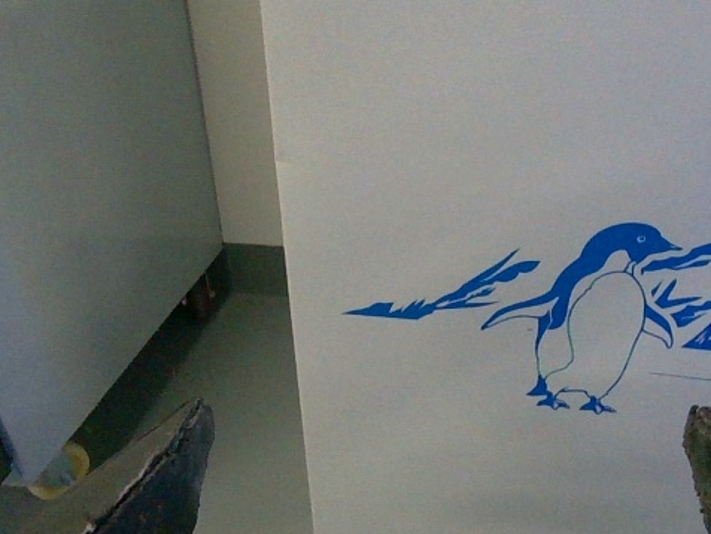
need to line the fingers up with the fridge near (514, 112), which way, left or right?
1. left 2. right
2
Along the gripper's forward direction, how far do the fingertips have left to the fridge near (514, 112)?
1. 0.22 m 2. 0.11 m
1
